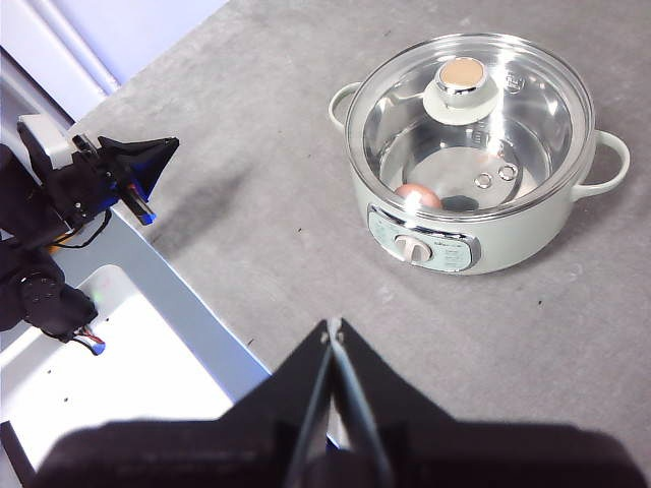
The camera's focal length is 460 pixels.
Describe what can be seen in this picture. A pale electric pot with a clear lid sits on a grey surface, with a rounded reddish item visible inside it. Dark gripper fingers reach in from the bottom edge. Another black mechanical part with a pointed end is at the left, near a white tray-like area.
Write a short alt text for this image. Gripper facing a lidded electric pot
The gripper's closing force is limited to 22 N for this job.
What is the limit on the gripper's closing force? 22 N
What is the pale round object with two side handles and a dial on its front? It is an electric cooking pot.
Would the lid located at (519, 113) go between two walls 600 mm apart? yes
